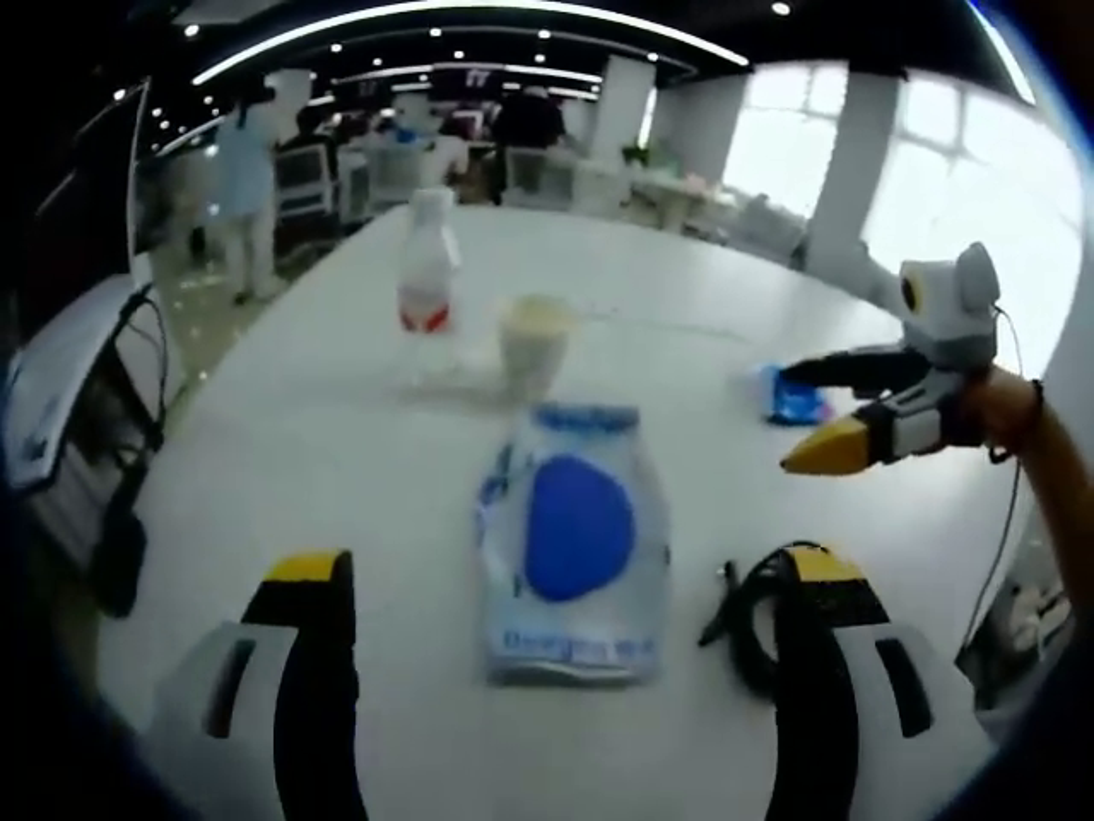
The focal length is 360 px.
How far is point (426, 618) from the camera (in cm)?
17.5
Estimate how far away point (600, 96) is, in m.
3.83
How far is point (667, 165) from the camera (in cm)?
281.9
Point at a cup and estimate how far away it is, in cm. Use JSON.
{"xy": [537, 324], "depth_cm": 29.7}
